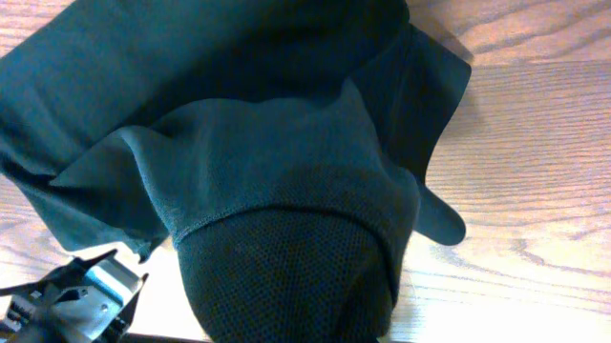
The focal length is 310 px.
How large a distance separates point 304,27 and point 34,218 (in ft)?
1.47

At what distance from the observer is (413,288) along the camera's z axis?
374 millimetres

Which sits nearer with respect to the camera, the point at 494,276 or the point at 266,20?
the point at 266,20

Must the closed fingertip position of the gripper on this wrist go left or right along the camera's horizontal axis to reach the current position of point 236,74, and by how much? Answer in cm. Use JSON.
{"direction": "left", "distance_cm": 6.4}

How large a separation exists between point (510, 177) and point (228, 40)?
0.31 m

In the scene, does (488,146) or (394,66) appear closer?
(394,66)

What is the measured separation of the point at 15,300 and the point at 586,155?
53.6 cm

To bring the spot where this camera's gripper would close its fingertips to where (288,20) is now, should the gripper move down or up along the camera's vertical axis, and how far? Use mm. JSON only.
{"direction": "up", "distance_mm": 169}

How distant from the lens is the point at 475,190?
1.049 ft

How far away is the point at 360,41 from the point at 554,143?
209mm

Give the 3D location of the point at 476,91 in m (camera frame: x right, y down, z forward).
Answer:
(0.162, -0.073, 0.287)

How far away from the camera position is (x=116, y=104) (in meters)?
0.33

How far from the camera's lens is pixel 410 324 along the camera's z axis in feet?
1.29

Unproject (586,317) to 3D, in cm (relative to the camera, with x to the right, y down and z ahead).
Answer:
(32.5, 17.0, 35.2)

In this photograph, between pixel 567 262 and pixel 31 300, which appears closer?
pixel 31 300

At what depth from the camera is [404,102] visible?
0.29 metres

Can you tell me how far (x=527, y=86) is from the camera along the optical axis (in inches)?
10.97

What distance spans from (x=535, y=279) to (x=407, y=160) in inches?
8.48

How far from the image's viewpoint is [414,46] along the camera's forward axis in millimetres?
277

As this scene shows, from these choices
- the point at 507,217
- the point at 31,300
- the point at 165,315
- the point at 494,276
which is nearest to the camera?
the point at 31,300

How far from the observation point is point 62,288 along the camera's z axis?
0.26 metres

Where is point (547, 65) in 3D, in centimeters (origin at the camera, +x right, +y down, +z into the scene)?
(21.6, -9.2, 27.0)

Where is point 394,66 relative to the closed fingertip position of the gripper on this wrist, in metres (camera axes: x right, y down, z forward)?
(0.083, -0.128, 0.182)

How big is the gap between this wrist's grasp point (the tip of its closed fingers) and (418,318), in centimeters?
36.3

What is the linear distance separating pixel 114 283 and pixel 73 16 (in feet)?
0.88

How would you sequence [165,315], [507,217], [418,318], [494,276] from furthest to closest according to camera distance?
1. [165,315]
2. [418,318]
3. [494,276]
4. [507,217]

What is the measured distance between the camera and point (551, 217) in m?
0.32
